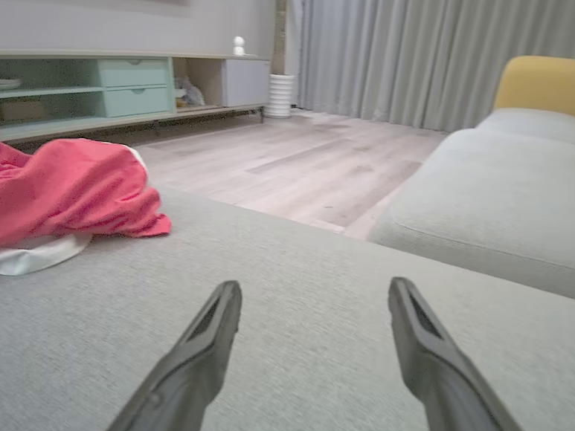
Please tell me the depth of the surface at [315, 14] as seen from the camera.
385.0 cm.
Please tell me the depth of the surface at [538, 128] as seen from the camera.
160.0 cm.
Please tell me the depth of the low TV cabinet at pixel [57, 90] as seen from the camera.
189.4 cm.
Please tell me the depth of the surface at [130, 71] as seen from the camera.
215.5 cm.
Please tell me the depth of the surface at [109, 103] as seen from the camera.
210.7 cm.
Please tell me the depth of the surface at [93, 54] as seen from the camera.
197.1 cm.
